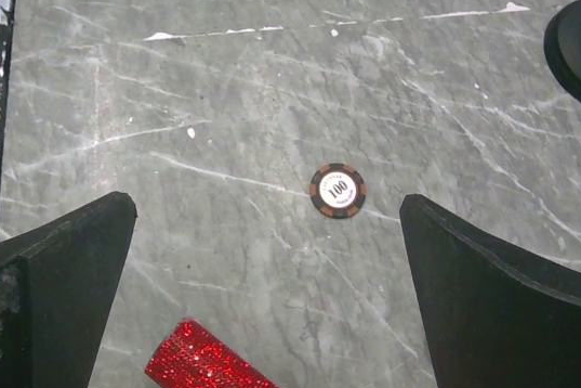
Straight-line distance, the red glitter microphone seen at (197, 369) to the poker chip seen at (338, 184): 15 cm.
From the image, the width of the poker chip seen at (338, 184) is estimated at 4 cm.
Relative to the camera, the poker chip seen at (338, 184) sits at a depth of 34 cm.
